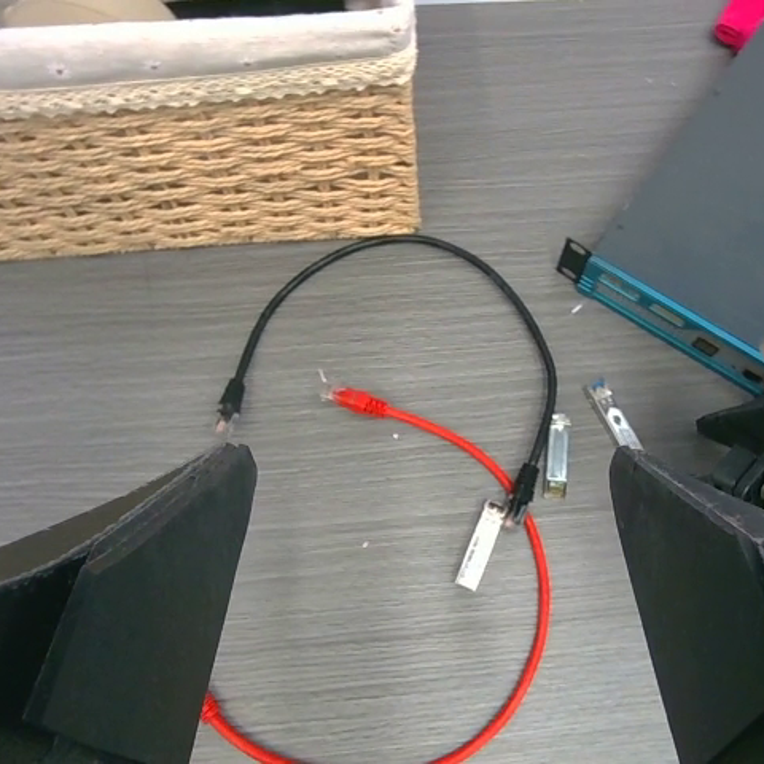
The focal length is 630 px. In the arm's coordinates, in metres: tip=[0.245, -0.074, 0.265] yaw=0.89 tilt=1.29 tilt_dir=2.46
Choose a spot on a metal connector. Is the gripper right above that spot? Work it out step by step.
Metal connector: at (556, 478)
Going straight down, the gripper lands at: (431, 581)
Error right in the image ≈ 0.079 m
Error up in the image ≈ 0.061 m
Image right, in the arm's axes = (cos(yaw), sin(yaw)) = (cos(0.89), sin(0.89)) = (0.629, 0.777)
Image up, in the arm's axes = (-sin(yaw), cos(yaw)) = (-0.777, 0.629)
Move = error right * image right + error up * image up = 0.079 * (0.629, 0.777) + 0.061 * (-0.777, 0.629) = (0.002, 0.100) m
Target = tip + move = (0.245, -0.074) + (0.002, 0.100) = (0.247, 0.026) m
Length of the move = sqrt(0.002^2 + 0.100^2) = 0.100 m
Lined up (within 0.02 m)? 0.100 >= 0.02, so no
